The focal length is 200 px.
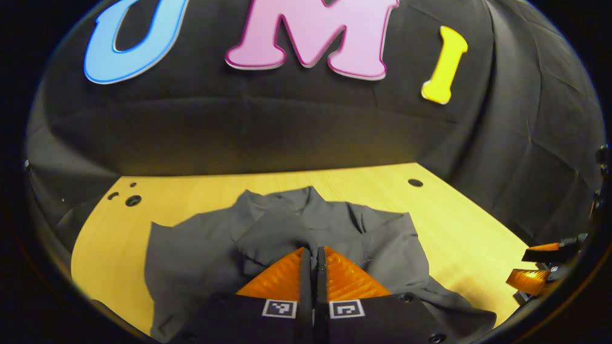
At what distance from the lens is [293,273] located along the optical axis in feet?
0.368

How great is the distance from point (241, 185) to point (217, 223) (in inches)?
6.32

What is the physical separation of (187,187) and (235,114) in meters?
0.269

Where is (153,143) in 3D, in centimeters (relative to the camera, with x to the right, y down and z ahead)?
(-38.3, -7.4, 37.2)

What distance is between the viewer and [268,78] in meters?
0.353

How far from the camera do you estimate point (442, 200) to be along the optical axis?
0.476 metres

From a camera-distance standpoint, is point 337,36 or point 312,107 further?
point 312,107

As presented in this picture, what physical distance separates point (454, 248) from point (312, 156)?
1.481 ft

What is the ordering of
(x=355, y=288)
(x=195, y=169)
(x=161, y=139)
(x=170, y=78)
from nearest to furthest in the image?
(x=355, y=288)
(x=170, y=78)
(x=161, y=139)
(x=195, y=169)

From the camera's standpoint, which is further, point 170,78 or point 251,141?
point 251,141

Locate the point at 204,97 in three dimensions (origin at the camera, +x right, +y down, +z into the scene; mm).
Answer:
(-214, -172, 339)

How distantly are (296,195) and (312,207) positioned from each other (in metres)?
0.059

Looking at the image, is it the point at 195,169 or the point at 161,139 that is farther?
the point at 195,169

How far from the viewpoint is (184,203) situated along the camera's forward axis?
0.410 metres

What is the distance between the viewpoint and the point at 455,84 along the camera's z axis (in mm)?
443

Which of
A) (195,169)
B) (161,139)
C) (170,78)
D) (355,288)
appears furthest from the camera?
(195,169)

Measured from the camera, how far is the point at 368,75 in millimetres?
390

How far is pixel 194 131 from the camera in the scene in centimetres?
38.8

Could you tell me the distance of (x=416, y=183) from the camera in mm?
556

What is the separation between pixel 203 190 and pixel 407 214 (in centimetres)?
49.8

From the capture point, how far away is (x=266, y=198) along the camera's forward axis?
17.22 inches

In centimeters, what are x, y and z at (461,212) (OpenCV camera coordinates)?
(44.2, 14.1, 41.6)

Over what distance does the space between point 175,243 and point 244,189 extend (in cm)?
24.6
